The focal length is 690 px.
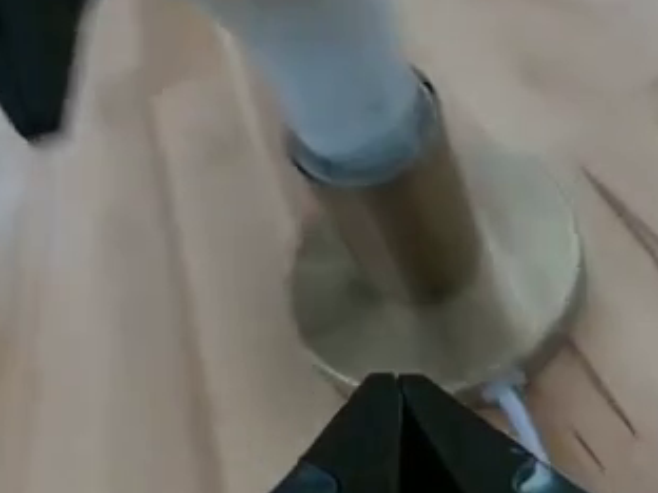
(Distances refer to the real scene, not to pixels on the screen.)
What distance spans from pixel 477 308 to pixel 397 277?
0.094 ft

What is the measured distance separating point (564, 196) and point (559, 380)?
66 mm

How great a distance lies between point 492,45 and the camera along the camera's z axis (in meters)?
0.291

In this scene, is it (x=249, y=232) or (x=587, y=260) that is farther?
(x=249, y=232)

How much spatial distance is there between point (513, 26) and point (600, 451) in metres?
0.186

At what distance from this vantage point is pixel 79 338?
0.918 ft

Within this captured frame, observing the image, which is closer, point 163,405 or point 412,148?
point 412,148

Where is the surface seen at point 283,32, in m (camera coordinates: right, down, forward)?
(-0.009, -0.041, 0.134)

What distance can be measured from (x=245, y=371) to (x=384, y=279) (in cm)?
6.6

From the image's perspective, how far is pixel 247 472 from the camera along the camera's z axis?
21.6cm

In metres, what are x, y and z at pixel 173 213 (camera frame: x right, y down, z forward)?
(-0.068, -0.014, 0.303)

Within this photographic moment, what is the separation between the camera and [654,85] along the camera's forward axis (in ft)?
0.812

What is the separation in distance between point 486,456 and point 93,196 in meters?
0.292

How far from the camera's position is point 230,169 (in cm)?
30.7

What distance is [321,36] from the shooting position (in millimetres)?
137

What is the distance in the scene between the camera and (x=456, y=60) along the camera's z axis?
29.4 cm

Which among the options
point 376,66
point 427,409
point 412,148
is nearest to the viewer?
point 427,409

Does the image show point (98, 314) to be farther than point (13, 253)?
No

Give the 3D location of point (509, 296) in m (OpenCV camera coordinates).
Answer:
(0.056, 0.016, 0.212)

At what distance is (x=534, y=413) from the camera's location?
19.4 cm

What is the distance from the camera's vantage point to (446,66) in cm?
29.4

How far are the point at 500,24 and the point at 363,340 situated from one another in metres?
0.161

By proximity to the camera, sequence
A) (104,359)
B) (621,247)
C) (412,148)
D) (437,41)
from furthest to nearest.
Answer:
(437,41)
(104,359)
(621,247)
(412,148)
